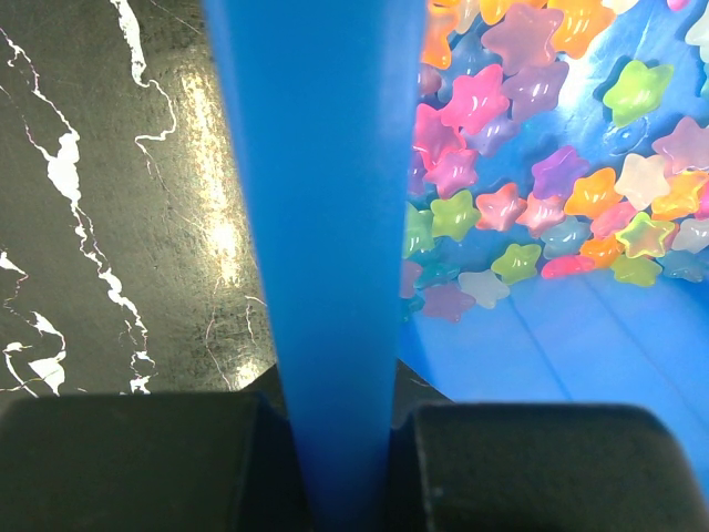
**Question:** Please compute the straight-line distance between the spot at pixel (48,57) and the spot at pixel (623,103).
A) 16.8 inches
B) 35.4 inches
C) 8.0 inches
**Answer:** C

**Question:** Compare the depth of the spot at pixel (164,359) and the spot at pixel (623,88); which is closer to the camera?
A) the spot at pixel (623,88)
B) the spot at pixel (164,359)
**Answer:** A

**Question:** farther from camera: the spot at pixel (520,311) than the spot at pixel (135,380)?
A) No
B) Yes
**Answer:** A

